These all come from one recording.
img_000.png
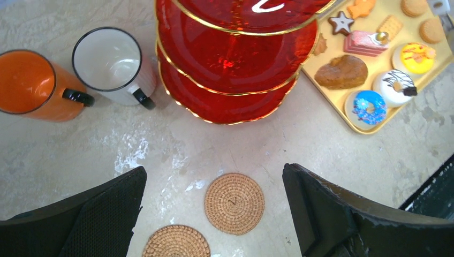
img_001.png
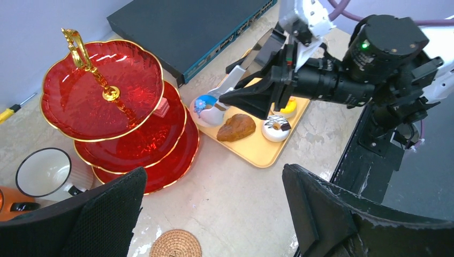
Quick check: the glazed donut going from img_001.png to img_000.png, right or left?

right

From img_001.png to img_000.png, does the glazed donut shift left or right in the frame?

right

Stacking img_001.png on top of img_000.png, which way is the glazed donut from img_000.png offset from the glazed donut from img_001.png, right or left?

right

